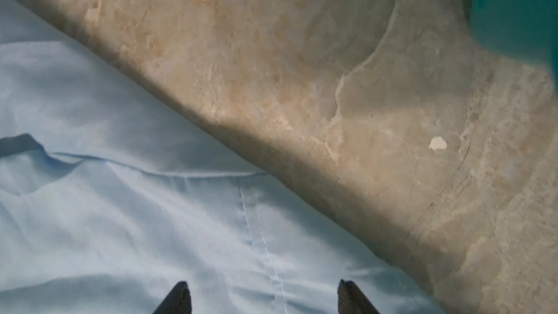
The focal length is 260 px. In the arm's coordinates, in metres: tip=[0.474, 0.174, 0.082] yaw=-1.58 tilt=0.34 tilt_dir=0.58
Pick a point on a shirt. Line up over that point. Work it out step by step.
Shirt: pixel (41, 239)
Where the gripper would land: (276, 228)
Error right in the image ≈ -0.178 m
Error up in the image ≈ -0.032 m
Image right, in the arm's axes = (cos(yaw), sin(yaw)) = (cos(-1.58), sin(-1.58)) = (-0.009, -1.000)
Image up, in the arm's axes = (-sin(yaw), cos(yaw)) = (1.000, -0.009)
Move = error right · image right + error up · image up = -0.178 · (-0.009, -1.000) + (-0.032) · (1.000, -0.009) = (-0.030, 0.178) m
Target = tip + move = (0.474, 0.174) + (-0.030, 0.178) = (0.444, 0.352) m
Distance to move = √((-0.030)² + 0.178²) = 0.181 m
Lined up to begin with (within 0.02 m)? 0.181 ≥ 0.02, so no
